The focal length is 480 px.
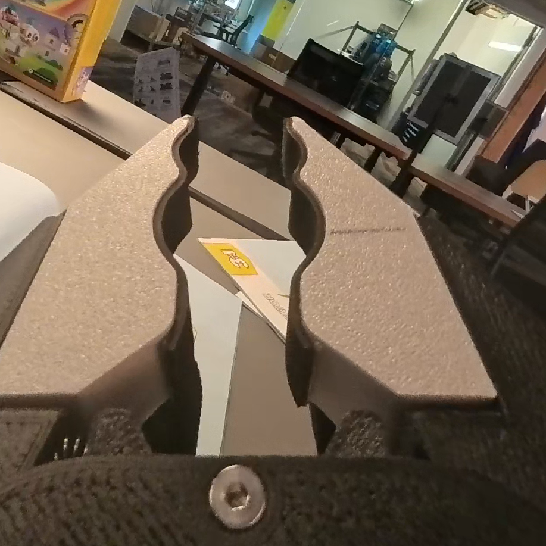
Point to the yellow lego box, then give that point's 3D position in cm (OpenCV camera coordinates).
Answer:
[11, 19], at (-25.3, -24.5, 40.3)

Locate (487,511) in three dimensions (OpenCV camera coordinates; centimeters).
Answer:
(2.1, 2.3, 5.7)

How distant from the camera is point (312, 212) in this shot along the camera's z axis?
0.098 m

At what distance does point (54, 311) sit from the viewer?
7.7 centimetres

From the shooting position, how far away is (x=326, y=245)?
0.090 meters

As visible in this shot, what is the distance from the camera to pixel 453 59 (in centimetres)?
185.7

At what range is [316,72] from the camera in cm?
301.7

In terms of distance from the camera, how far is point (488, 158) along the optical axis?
4.731 metres

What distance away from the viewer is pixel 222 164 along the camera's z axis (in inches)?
20.68

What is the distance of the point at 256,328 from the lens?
0.969 feet
